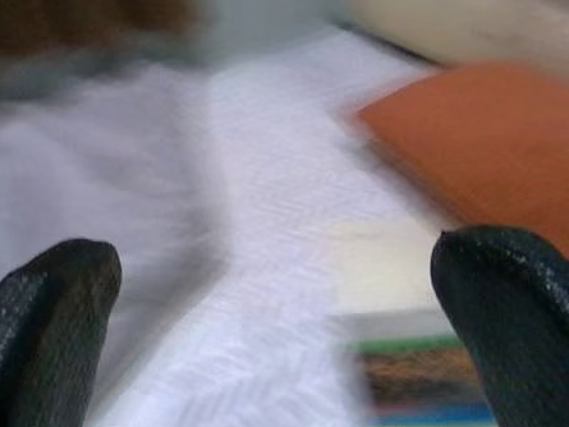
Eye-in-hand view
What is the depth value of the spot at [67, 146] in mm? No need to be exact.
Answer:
747 mm
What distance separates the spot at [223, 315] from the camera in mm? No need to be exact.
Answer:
495 mm
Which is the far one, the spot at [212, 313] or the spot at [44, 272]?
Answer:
the spot at [212, 313]
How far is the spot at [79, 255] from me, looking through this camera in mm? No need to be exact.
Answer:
85 mm
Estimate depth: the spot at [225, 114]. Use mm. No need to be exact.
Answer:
769 mm
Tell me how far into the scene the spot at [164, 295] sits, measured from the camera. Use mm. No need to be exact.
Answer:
524 mm
